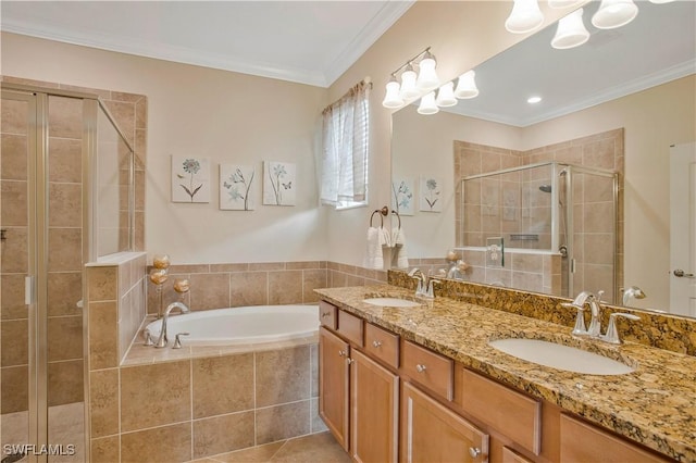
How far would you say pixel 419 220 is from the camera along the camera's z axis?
7.15ft

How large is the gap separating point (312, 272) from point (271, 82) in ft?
5.99

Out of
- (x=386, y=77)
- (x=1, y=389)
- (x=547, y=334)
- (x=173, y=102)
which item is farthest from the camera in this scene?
(x=173, y=102)

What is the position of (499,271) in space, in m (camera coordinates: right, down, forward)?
(0.71, 0.19, 1.65)

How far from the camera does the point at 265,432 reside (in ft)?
6.99

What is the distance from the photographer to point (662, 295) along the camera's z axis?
1071mm

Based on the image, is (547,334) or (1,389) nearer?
(547,334)

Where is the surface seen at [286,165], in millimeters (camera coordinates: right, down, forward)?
(-576, -617, 3295)

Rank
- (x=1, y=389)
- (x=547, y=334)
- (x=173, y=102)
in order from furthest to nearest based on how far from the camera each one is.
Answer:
(x=173, y=102) > (x=1, y=389) > (x=547, y=334)

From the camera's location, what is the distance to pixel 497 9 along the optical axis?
164cm

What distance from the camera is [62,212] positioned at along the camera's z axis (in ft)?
5.78

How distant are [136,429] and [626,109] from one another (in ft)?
8.63

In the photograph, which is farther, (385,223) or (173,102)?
(173,102)

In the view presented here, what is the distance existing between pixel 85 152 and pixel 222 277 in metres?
1.54

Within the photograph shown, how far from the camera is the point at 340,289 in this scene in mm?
2225

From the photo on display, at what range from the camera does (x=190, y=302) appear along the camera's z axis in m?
2.95

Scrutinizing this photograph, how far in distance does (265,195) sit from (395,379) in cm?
225

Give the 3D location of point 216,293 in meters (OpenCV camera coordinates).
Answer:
(-1.14, 0.54, 3.05)

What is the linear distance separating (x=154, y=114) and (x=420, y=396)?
2.88 metres

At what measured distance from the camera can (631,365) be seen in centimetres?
94

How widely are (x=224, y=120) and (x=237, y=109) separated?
16 centimetres

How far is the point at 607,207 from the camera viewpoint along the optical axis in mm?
1217

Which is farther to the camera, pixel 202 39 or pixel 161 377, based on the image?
pixel 202 39
